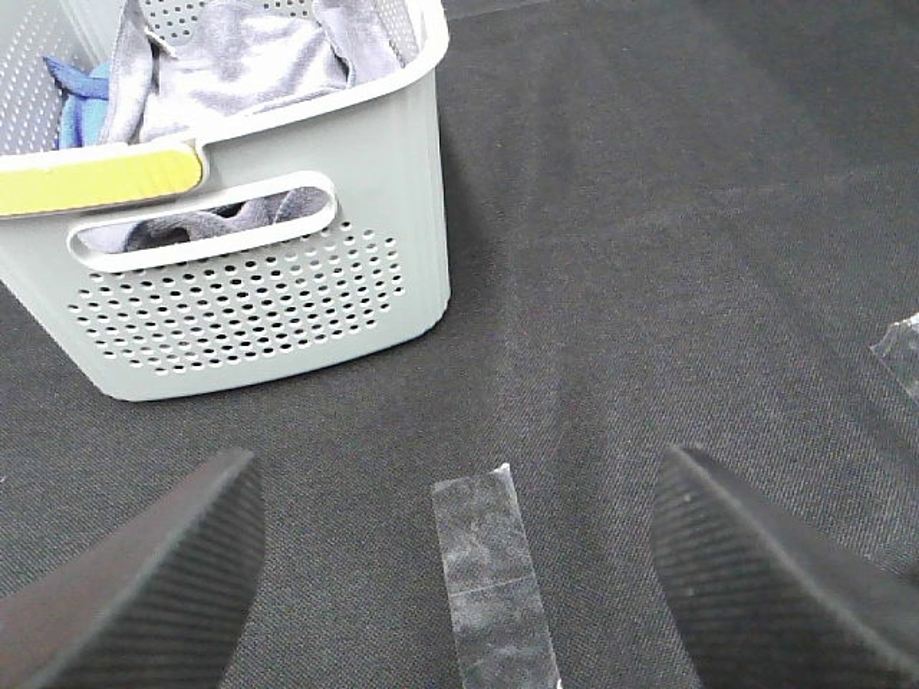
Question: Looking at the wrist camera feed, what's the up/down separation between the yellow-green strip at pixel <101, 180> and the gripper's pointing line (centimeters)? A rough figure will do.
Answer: up: 2

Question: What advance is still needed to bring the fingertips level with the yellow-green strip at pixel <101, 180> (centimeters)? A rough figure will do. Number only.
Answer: 19

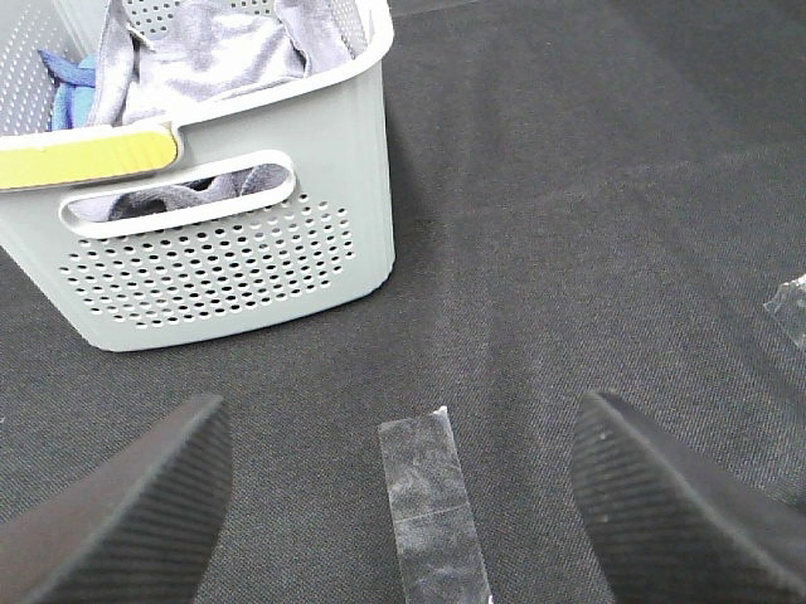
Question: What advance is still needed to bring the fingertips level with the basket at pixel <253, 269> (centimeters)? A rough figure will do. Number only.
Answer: 27

